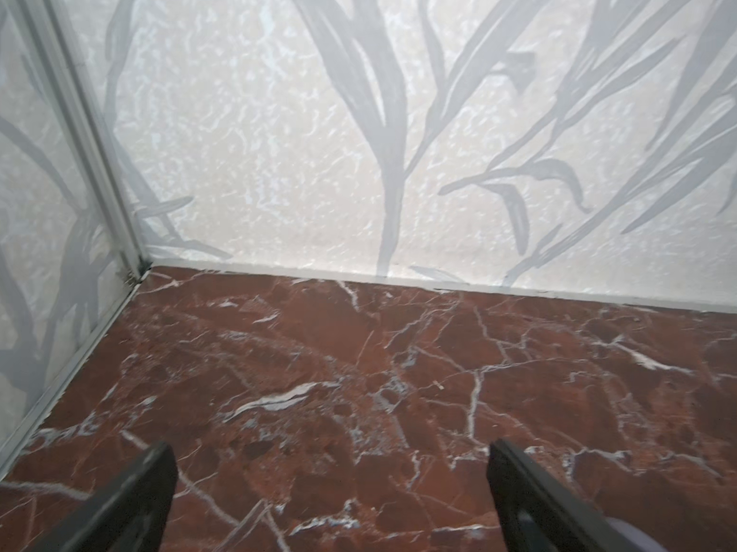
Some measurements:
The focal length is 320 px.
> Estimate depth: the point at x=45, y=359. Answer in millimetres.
Depth: 334 mm.
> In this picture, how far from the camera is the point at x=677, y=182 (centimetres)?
I'd estimate 47 cm.
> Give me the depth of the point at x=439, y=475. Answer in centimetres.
The depth is 30 cm.
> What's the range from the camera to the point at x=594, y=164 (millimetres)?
Its depth is about 451 mm.
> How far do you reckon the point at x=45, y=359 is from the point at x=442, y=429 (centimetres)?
The distance is about 45 cm.
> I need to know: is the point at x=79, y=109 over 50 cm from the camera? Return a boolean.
false
